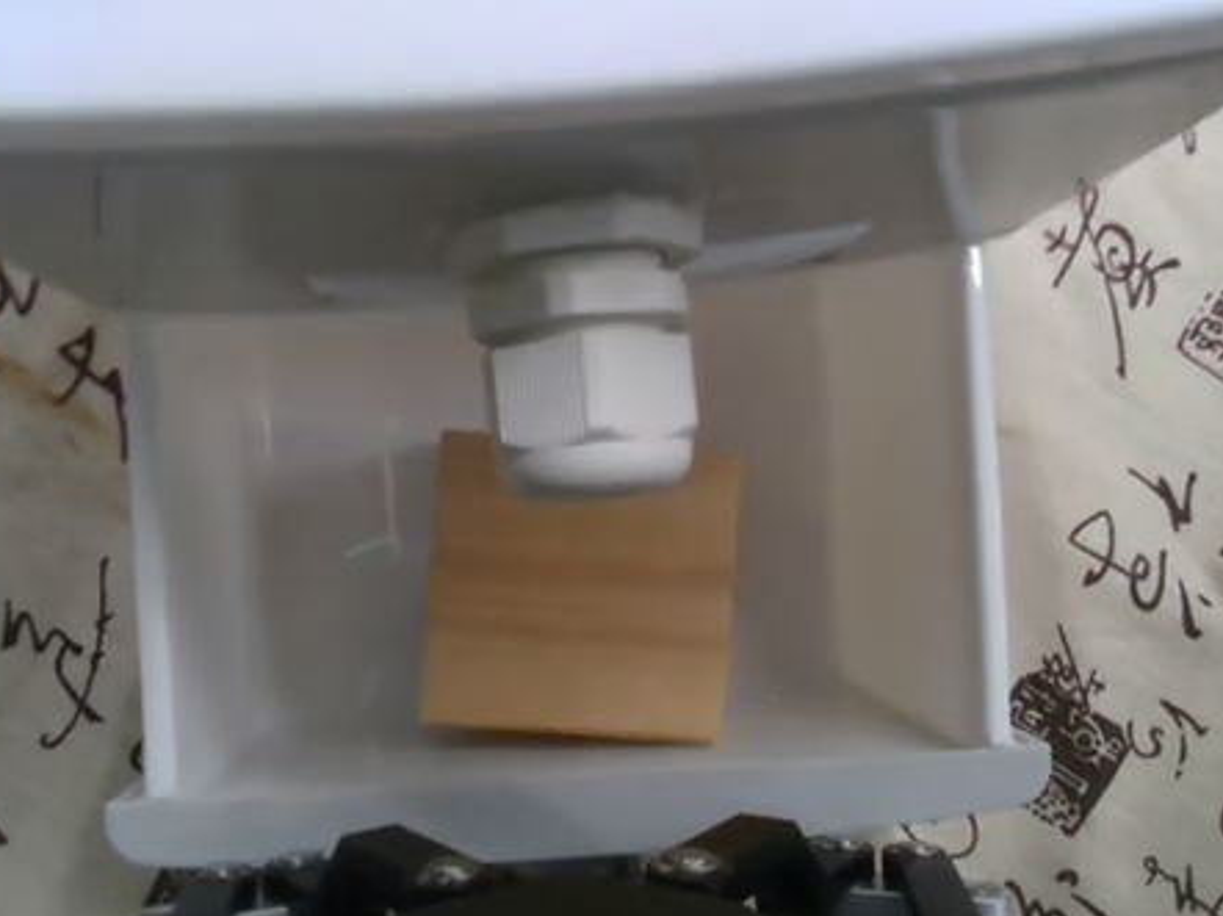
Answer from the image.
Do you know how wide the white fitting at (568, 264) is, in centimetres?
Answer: 2.4 cm.
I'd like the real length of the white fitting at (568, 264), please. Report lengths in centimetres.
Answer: 3.4 cm.
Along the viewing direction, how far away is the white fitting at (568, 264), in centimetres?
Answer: 14.6 cm.
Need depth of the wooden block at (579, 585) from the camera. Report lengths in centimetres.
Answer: 23.9 cm.
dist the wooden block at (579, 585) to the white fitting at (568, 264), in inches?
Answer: 4.0 in.
